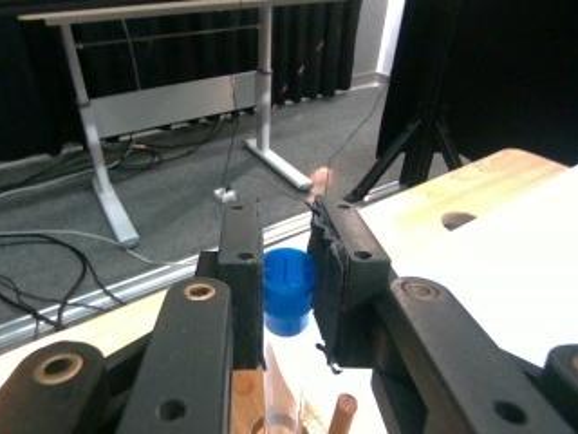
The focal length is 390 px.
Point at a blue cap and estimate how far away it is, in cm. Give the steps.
Location: (289, 270)
Endpoints: (289, 248), (289, 335)
Apparent size = 335 - 248 = 87 px
Real size ~ 2.1 cm
Distance = focal length * real size / apparent size = 390 * 2.1 / 87 = 9.4 cm
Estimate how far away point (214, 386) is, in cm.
5.0
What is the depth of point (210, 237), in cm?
140.4
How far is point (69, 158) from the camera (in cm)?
189.1
